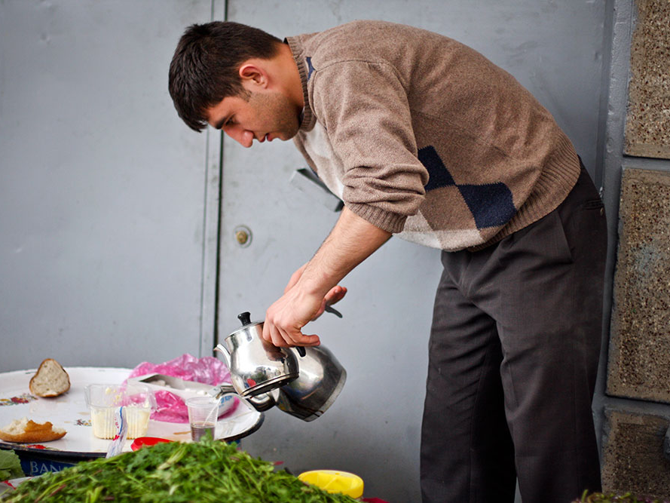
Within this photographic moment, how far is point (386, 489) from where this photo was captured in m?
2.48

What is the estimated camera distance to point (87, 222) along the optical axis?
102 inches

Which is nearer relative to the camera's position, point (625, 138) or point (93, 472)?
point (93, 472)

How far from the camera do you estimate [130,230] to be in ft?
8.43

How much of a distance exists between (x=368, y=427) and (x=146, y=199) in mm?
1276

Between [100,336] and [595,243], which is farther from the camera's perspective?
[100,336]

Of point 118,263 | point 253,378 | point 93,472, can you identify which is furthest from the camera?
point 118,263

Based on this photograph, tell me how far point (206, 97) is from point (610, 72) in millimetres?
1336

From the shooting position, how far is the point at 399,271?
95.0 inches

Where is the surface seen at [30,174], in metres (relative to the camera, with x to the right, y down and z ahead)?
(-1.25, -0.31, 2.56)

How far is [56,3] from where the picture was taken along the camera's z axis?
2504 millimetres

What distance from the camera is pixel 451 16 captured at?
7.42ft

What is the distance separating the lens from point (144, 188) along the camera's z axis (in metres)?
2.55

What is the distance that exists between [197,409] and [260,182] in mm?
1121

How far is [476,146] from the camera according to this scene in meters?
1.63

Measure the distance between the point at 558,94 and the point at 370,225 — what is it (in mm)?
1161

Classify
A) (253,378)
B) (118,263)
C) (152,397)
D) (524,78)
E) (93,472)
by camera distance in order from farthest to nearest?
1. (118,263)
2. (524,78)
3. (152,397)
4. (253,378)
5. (93,472)

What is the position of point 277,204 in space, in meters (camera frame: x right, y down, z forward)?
(-0.23, -0.18, 2.49)

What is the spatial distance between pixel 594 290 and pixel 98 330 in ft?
6.31

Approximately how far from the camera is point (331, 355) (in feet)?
5.67

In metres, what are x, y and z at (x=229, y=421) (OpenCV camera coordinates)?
(-0.31, 0.50, 1.85)

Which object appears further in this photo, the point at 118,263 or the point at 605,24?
the point at 118,263

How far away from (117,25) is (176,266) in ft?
3.25
